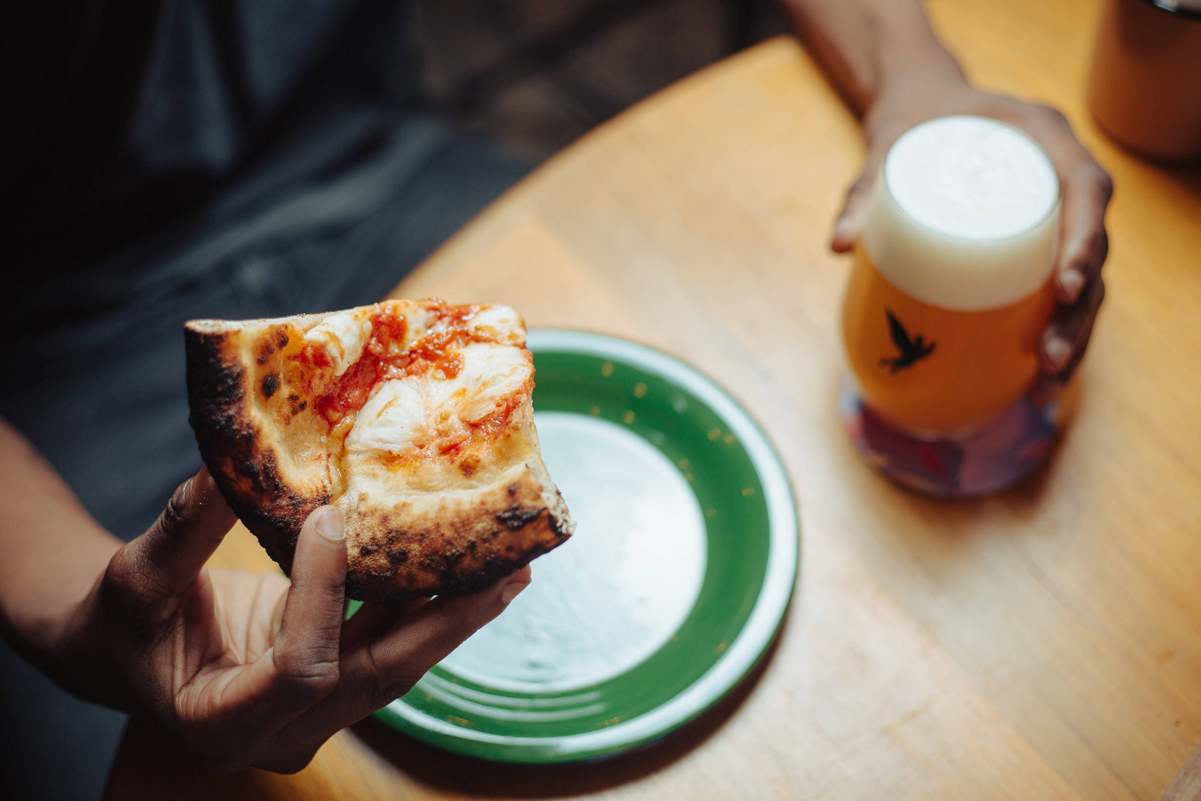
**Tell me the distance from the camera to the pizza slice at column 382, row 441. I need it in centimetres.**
40.8

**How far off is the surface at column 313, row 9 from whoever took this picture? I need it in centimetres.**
63.9

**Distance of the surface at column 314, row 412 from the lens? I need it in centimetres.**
41.3

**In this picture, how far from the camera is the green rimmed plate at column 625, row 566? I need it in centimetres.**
47.9

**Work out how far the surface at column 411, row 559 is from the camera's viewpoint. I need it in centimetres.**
38.4

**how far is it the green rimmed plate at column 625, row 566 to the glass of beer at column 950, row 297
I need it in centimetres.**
17.2

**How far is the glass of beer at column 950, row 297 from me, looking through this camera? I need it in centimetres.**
43.4

